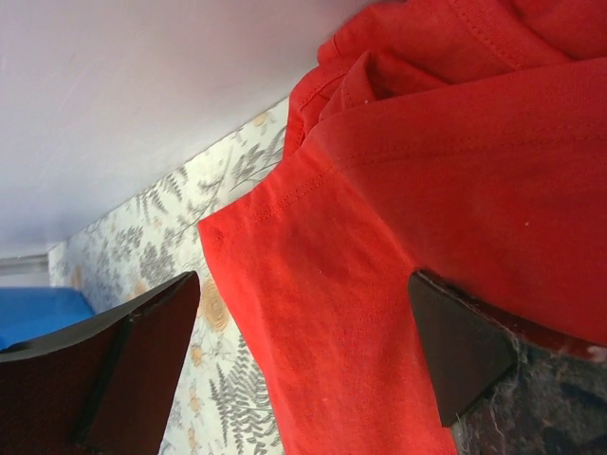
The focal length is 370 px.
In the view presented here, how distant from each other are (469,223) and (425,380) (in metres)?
0.063

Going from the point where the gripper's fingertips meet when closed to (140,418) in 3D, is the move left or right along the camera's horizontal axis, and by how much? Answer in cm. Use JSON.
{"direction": "left", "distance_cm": 4.4}

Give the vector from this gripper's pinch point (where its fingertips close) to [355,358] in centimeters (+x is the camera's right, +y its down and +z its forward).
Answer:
(2.2, 3.7, 1.2)

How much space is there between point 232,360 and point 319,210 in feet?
0.479

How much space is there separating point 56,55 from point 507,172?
171 millimetres

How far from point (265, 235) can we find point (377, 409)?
0.317ft

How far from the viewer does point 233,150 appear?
0.247 m

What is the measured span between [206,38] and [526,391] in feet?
0.516

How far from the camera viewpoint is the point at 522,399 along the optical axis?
7.3 cm

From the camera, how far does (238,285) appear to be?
0.205 metres

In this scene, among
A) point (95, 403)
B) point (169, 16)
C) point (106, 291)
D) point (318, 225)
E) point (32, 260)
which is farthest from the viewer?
point (32, 260)

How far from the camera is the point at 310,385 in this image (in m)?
0.177

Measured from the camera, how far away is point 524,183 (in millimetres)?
115

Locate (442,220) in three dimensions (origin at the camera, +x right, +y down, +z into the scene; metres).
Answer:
(0.047, -0.004, 0.129)

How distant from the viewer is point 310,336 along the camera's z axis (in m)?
0.176

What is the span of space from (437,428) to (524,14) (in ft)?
0.477

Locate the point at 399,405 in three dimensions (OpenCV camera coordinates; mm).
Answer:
(38, 70, 149)

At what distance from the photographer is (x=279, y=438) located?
22.6 centimetres

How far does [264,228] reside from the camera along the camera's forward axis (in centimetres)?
19.3

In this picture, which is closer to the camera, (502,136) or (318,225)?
(502,136)

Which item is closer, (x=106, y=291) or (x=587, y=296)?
(x=587, y=296)

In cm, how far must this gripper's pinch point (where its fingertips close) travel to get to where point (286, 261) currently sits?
3.5

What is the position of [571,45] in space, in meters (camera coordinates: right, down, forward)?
(0.079, -0.056, 0.110)

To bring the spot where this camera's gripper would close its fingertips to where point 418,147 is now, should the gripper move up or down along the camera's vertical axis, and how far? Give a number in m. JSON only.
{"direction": "up", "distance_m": 0.049}

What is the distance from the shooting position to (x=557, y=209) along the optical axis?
11.0 cm

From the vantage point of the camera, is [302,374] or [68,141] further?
[68,141]

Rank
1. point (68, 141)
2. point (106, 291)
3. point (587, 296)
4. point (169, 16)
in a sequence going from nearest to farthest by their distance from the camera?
point (587, 296), point (169, 16), point (68, 141), point (106, 291)
